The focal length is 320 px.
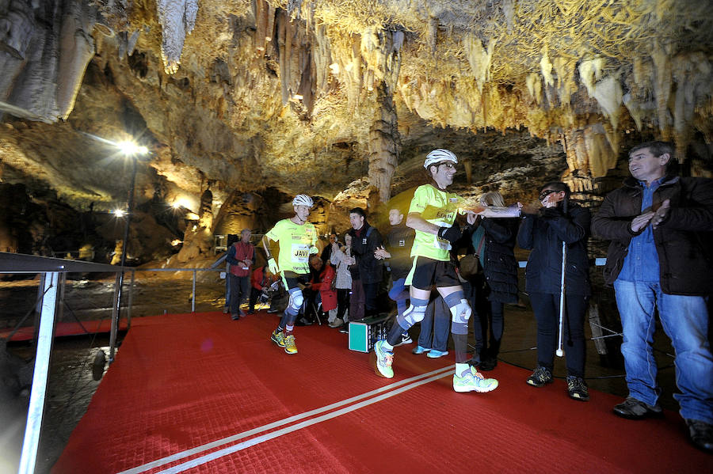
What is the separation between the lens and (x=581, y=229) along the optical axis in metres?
2.83

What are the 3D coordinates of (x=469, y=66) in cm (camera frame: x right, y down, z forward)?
(245, -370, 705)

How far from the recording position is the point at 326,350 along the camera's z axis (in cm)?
424

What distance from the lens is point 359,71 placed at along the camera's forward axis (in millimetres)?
7234

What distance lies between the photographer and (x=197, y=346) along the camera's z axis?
4.48 metres

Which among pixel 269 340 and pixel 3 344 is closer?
pixel 3 344

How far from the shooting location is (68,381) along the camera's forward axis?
3895 mm

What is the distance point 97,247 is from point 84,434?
28372 millimetres

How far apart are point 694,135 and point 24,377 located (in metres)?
13.7

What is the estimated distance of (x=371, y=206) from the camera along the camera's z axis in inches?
635

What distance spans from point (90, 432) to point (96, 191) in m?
24.3

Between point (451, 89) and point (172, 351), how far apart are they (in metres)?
7.80

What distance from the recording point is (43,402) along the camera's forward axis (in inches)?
49.4

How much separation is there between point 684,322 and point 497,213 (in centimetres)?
140

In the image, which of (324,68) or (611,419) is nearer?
(611,419)

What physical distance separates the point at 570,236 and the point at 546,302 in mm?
669

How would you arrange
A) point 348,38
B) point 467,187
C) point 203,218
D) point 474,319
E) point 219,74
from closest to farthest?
point 474,319
point 348,38
point 219,74
point 467,187
point 203,218

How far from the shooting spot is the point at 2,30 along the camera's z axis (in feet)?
16.8

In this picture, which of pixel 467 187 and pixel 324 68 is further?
pixel 467 187

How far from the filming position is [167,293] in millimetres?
13625

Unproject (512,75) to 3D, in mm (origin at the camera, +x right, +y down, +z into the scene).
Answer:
(3533, -3667, 7363)

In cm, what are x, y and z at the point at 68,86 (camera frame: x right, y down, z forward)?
(-523, -274, 590)

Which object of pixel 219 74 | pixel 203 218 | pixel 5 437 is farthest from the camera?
pixel 203 218
